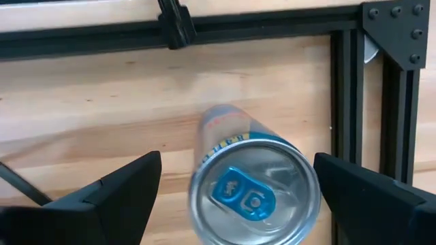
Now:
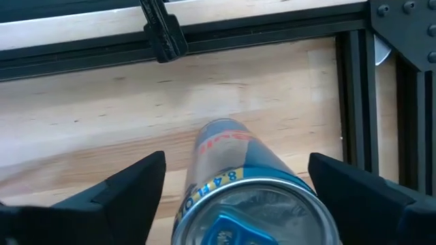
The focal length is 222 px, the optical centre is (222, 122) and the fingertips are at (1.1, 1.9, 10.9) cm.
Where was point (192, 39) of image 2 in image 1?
[201, 30]
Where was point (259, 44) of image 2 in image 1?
[261, 38]
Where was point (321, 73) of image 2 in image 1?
[316, 68]
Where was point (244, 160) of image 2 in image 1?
[249, 129]
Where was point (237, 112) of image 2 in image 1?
[238, 99]
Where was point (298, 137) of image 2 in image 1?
[292, 124]
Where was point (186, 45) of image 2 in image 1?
[195, 35]
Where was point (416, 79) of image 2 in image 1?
[399, 77]
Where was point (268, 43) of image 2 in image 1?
[270, 38]
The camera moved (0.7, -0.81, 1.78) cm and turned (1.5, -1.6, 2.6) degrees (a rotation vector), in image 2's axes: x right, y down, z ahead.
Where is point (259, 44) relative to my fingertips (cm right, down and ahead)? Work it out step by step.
Match in image 1: (261, 38)
Lens distortion: small
With the camera's turn undone = (261, 38) rotated by (-1.5, 1.6, -2.6) degrees = (263, 42)
Parallax in x = 263 - 259 = 4 px, too small to triangulate
Depth by eye ≈ 17.9 cm
Right of the camera = (x - centre x) · depth / focal length = (259 - 222) · 17.9 / 222 = 3.0 cm
Down from the camera = (y - centre y) · depth / focal length = (44 - 122) · 17.9 / 222 = -6.3 cm
Offset = (right, down, depth) - fingertips = (3.0, -6.3, 17.9) - (1.1, 1.9, 10.9) = (1.9, -8.2, 7.0) cm
Between the fingers? no
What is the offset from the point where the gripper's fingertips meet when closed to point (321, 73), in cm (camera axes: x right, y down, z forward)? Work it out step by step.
Match in image 1: (316, 68)
Lens distortion: small
With the camera's turn undone = (316, 68) rotated by (-1.5, 1.6, -2.6) degrees = (320, 69)
Parallax in y = 69 - 73 = -4 px, too small to triangulate
Depth by eye ≈ 19.3 cm
Right of the camera = (x - centre x) · depth / focal length = (321 - 222) · 19.3 / 222 = 8.6 cm
Down from the camera = (y - centre y) · depth / focal length = (73 - 122) · 19.3 / 222 = -4.3 cm
Offset = (right, down, depth) - fingertips = (8.6, -4.3, 19.3) - (1.1, 1.9, 10.9) = (7.5, -6.2, 8.4) cm
Between the fingers? no
